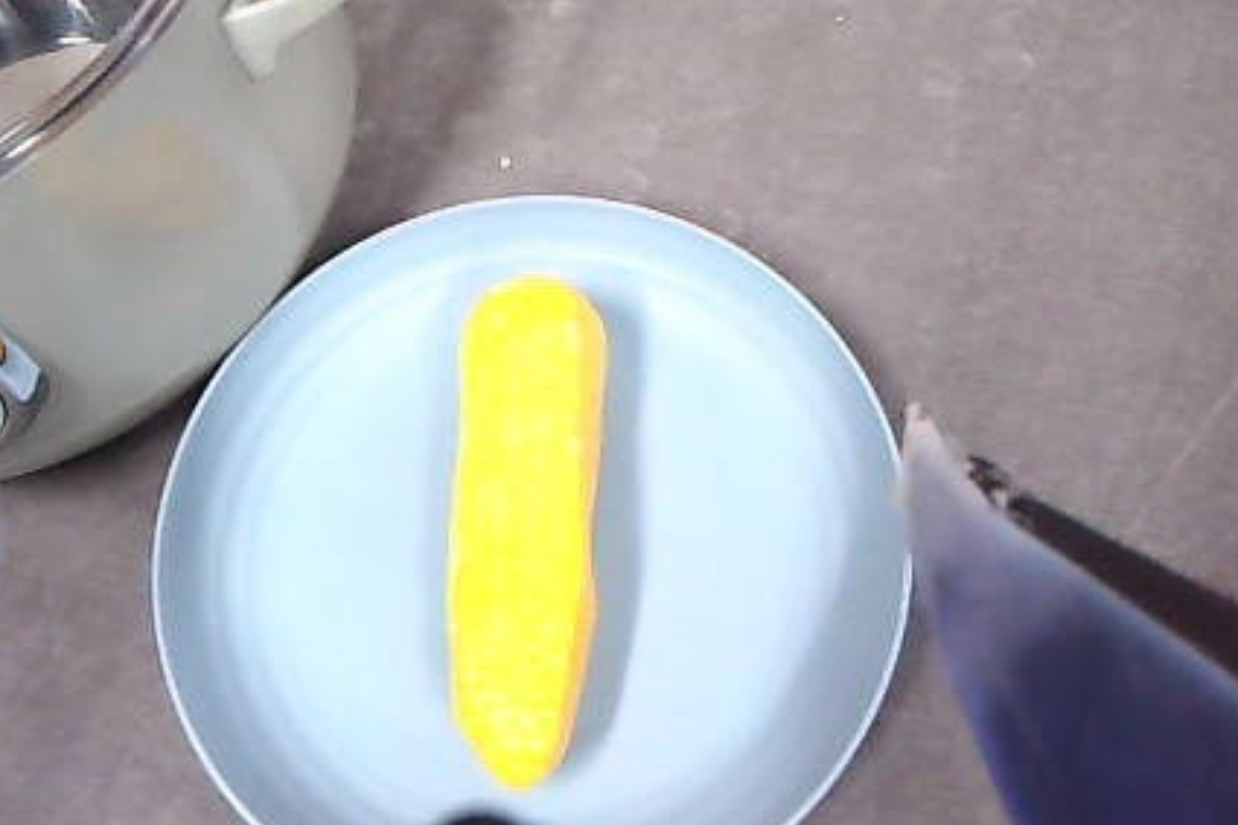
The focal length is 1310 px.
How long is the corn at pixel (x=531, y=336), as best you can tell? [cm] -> It comes to about 13.1 cm.
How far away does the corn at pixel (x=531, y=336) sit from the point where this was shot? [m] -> That's 0.359 m.
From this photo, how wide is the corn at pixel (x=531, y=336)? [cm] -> Close to 3.5 cm.
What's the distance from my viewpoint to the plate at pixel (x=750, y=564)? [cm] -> Roughly 35.0 cm.
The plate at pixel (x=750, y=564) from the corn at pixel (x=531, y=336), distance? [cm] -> Somewhere around 8.3 cm.
